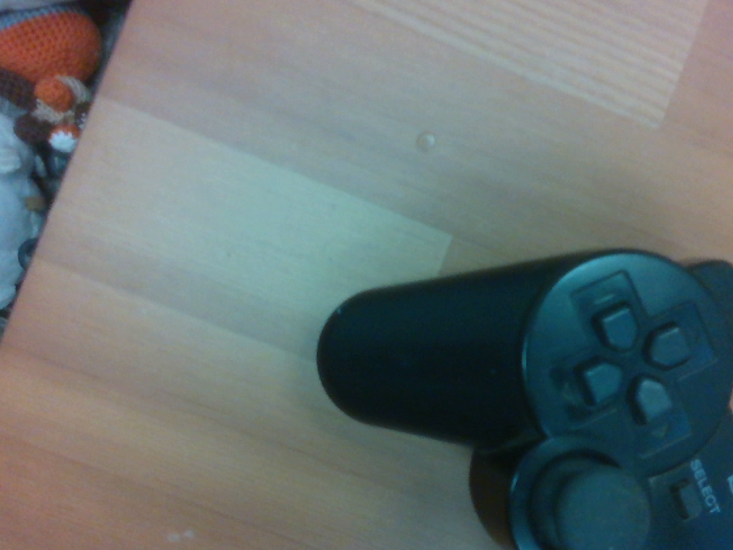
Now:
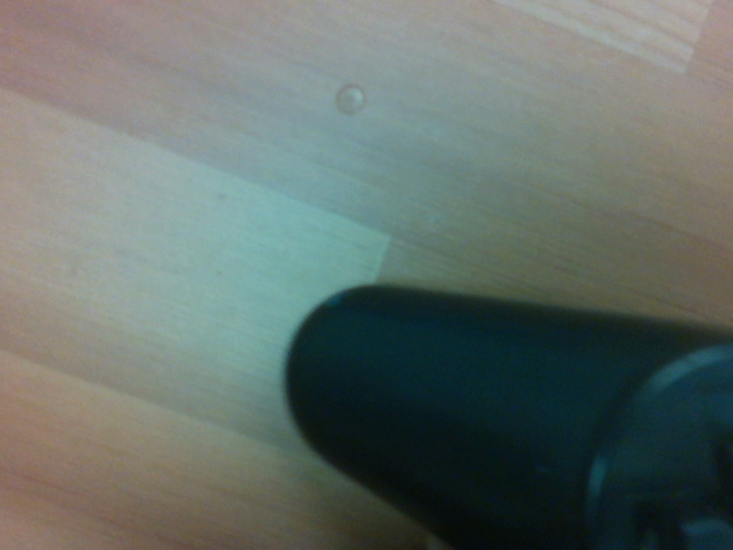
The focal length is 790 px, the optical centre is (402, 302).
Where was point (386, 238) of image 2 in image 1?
[449, 237]
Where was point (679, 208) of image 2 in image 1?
[654, 222]
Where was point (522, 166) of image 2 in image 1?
[545, 190]
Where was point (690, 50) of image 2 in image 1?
[662, 113]
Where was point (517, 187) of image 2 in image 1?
[541, 205]
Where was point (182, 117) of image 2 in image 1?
[308, 150]
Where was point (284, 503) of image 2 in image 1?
[371, 425]
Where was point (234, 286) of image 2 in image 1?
[341, 269]
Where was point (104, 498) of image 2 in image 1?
[243, 418]
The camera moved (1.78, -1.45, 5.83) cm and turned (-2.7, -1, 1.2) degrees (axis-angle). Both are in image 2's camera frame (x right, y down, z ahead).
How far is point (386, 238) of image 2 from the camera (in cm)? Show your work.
Same point in image 1: (449, 237)
Lens distortion: small
Corrected for the turn = (449, 237) rotated by (2.7, 1, -1.2) degrees = (461, 198)
Parallax in x = 461 - 386 = 75 px
Pixels from centre = 461 - 402 = 59 px
Depth = (focal length * move right - pixels from centre * move ahead) / parallax = (790 * 1.78 - 59 * 5.83) / 75 = (1406.2 - 343.97) / 75 = 1062.23 / 75 = 14.2 cm
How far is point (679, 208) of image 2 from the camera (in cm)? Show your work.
Same point in image 1: (654, 222)
Lens distortion: small
Corrected for the turn = (654, 222) rotated by (2.7, 1, -1.2) degrees = (669, 178)
Parallax in y = 178 - 208 = -30 px
Pixels from centre = 178 - 302 = -124 px
Depth = (focal length * move down - pixels from centre * move ahead) / parallax = (790 * (-1.45) - (-124) * 5.83) / (-30) = (-1145.5 - (-722.92)) / (-30) = -422.58 / (-30) = 14.1 cm
